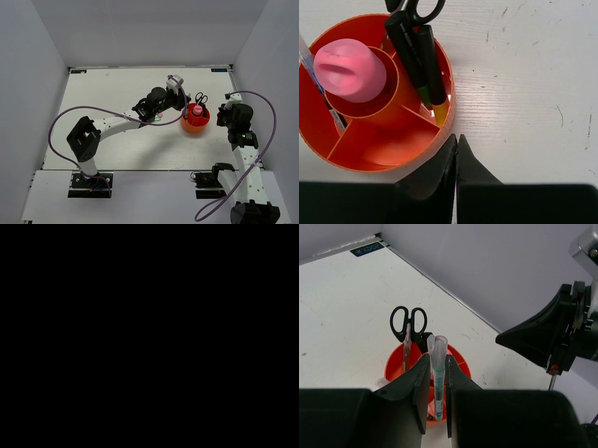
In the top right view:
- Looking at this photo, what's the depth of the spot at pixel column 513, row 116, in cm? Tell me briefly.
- Measured from the camera, the spot at pixel column 513, row 116 is 31.7 centimetres away.
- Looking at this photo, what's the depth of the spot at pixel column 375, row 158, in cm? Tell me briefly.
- Measured from the camera, the spot at pixel column 375, row 158 is 28.8 centimetres away.
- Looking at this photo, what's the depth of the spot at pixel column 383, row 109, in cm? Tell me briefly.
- Measured from the camera, the spot at pixel column 383, row 109 is 20.7 centimetres away.
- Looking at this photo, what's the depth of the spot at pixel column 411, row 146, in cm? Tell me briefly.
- Measured from the camera, the spot at pixel column 411, row 146 is 29.8 centimetres away.
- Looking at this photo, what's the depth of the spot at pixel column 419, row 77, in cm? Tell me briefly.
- Measured from the camera, the spot at pixel column 419, row 77 is 24.8 centimetres away.
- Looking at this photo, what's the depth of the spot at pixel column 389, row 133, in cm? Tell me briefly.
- Measured from the camera, the spot at pixel column 389, row 133 is 29.4 centimetres away.
